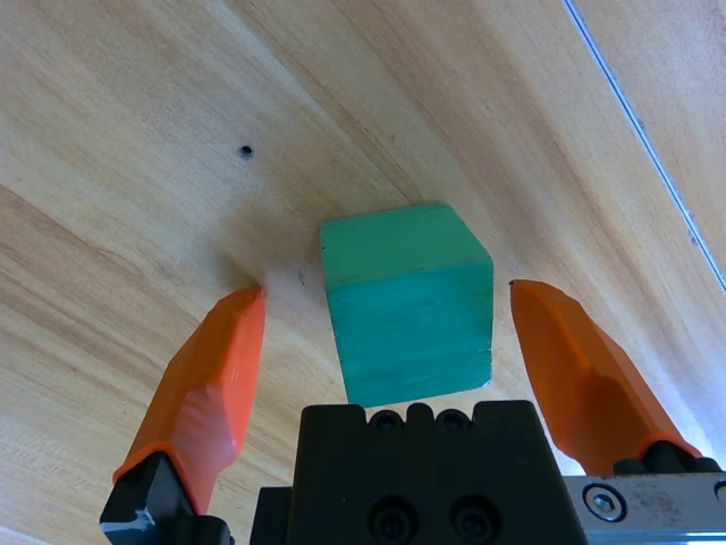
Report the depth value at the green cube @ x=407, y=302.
10.7 centimeters.
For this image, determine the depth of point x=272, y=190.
13.2 centimeters.
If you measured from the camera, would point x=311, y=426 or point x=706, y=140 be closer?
Point x=311, y=426.
